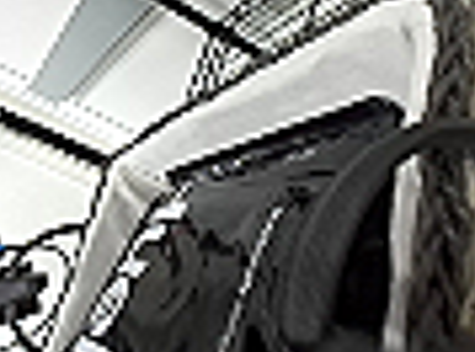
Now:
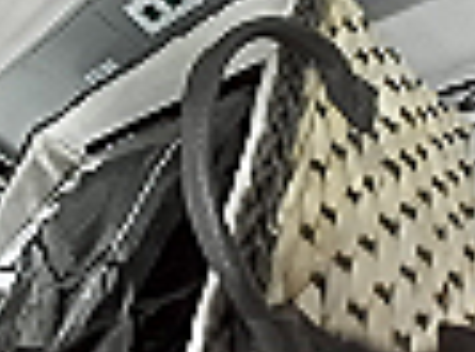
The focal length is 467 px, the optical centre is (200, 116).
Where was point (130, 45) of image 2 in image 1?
out of view
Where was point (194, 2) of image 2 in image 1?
out of view
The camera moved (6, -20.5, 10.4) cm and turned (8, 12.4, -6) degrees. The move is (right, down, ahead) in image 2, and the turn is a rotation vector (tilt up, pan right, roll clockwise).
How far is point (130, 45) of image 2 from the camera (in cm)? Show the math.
Match in image 1: out of view, so can't triangulate
Depth ~ 41.5 cm
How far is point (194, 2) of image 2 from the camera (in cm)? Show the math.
Match in image 1: out of view, so can't triangulate
Depth ~ 35.3 cm
